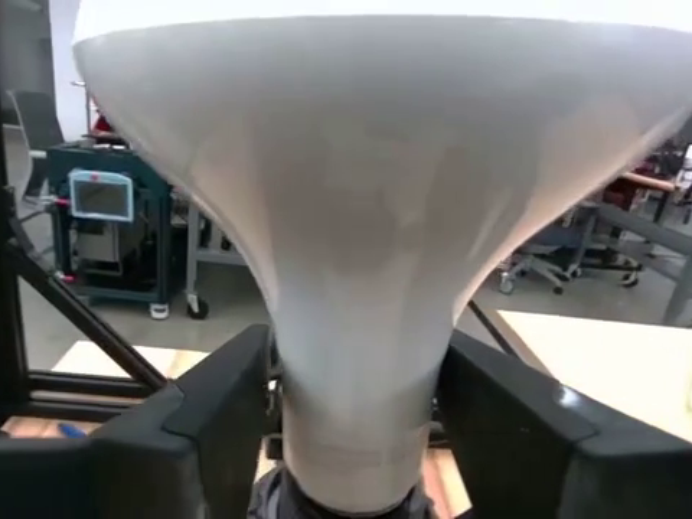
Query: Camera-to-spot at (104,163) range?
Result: 212.3 cm
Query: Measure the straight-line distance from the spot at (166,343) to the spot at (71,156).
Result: 100.4 cm
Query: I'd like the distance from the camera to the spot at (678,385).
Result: 84.5 cm
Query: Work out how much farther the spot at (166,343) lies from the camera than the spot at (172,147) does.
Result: 209.1 cm
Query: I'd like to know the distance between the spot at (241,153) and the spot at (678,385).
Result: 100.8 cm
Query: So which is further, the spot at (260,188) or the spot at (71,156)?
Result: the spot at (71,156)
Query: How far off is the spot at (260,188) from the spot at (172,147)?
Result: 1.4 cm
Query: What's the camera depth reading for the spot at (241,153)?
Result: 6.2 cm
